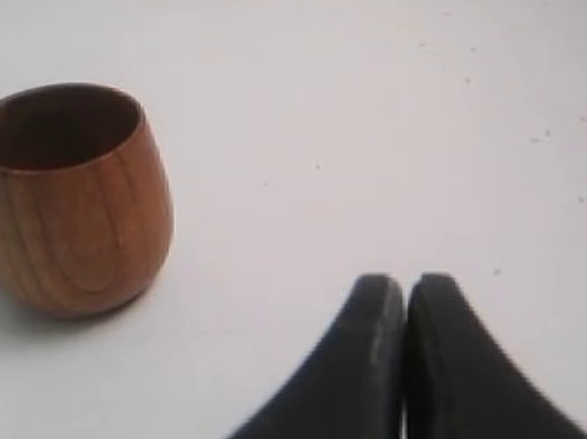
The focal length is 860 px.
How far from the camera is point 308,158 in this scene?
1.518ft

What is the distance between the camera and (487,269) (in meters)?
0.390

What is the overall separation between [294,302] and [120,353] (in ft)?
0.238

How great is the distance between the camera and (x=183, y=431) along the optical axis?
0.329 meters

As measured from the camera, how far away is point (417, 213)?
424 mm

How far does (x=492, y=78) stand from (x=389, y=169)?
12.3 centimetres

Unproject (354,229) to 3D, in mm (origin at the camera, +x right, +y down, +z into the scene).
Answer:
(29, 5, 416)

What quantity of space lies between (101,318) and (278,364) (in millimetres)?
78

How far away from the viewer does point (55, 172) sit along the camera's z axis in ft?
1.058

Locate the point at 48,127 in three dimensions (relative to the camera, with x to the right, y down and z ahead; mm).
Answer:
(-101, -39, 374)

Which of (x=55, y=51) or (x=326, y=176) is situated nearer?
(x=326, y=176)

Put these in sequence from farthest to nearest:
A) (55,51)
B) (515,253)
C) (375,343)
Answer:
(55,51) > (515,253) > (375,343)

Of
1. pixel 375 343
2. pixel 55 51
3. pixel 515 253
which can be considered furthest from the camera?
pixel 55 51

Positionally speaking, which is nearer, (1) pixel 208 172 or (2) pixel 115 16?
(1) pixel 208 172

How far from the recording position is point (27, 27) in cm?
58.9

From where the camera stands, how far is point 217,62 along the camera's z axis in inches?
21.56

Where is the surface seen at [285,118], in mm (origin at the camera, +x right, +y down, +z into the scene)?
(-5, -58, 494)

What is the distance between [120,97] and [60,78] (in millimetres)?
187

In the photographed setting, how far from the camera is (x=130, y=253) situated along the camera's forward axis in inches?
14.00

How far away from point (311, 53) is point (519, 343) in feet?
0.884

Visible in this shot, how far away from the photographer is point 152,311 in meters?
0.377

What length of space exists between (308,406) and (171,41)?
0.513m
